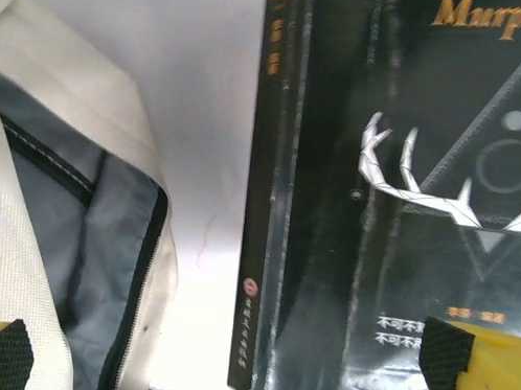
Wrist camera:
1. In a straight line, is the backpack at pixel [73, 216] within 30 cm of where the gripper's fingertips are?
yes
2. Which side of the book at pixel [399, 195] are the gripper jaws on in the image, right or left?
left
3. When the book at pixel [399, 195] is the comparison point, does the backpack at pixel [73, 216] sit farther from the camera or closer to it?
farther
